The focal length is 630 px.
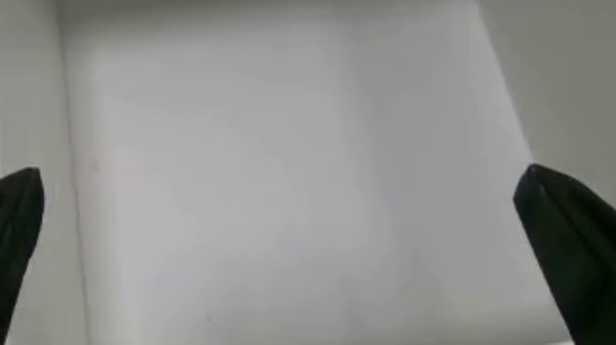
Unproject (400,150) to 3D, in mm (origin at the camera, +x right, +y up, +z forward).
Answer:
(58, 13, 414)

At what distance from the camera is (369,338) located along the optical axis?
0.365 m

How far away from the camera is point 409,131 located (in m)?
0.419

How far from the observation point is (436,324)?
0.374m

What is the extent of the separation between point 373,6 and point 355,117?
85mm

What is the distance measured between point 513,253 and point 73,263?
26.2 centimetres

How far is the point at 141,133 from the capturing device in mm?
395

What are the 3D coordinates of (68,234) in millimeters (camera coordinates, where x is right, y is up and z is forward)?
(-133, -34, 333)

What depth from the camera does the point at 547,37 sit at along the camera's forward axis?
0.389m

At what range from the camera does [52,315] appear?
275 mm

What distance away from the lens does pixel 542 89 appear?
15.84 inches

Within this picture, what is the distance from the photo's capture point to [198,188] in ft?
1.272

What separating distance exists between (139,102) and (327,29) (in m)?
0.136

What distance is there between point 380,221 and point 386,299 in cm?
4.9

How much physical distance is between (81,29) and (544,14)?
0.944 ft

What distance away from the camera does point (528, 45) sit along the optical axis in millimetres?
408

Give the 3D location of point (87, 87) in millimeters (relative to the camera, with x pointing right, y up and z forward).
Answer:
(-143, 55, 400)

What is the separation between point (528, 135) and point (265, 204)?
0.177 meters
